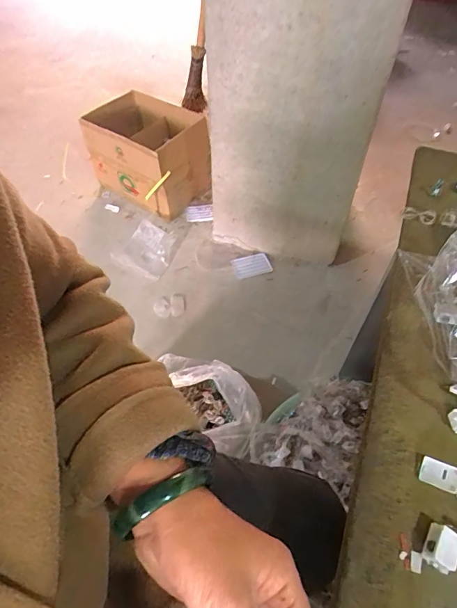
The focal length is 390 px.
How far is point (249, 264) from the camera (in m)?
1.367
